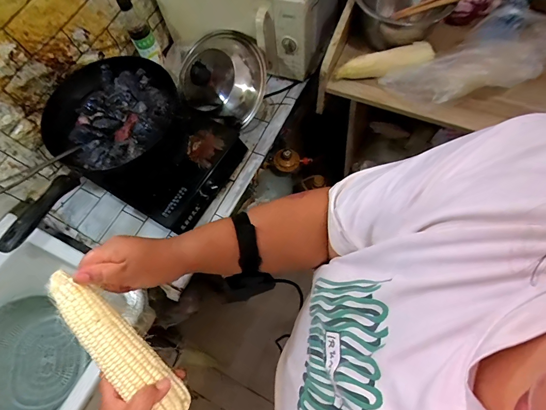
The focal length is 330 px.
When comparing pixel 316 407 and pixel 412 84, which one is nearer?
pixel 316 407

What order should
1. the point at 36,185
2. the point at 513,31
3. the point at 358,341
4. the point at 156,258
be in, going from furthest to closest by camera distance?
the point at 36,185 → the point at 513,31 → the point at 156,258 → the point at 358,341

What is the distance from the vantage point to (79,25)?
2.416 ft

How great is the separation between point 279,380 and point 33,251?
24.72 inches

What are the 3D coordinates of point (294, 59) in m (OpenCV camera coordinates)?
(0.054, -0.369, 0.829)

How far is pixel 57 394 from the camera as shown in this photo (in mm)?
727

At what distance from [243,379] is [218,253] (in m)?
1.083

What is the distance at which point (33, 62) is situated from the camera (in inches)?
26.94

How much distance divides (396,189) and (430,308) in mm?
115

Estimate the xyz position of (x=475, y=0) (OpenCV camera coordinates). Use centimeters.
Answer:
(42.3, -42.8, 68.3)

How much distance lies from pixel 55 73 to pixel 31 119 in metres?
0.117

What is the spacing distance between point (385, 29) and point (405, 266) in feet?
1.907

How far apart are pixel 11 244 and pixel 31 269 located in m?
0.227

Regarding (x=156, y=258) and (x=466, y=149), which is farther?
(x=156, y=258)

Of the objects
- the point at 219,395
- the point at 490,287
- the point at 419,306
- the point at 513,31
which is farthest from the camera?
the point at 219,395

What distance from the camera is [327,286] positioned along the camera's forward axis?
0.378 metres

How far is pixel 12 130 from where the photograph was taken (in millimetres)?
691

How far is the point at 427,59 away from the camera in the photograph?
2.114ft

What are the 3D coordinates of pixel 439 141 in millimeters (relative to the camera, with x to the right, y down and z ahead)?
(513, -196, 1004)

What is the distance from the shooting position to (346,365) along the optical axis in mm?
312

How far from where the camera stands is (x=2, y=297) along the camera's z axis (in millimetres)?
710

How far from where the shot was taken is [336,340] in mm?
336
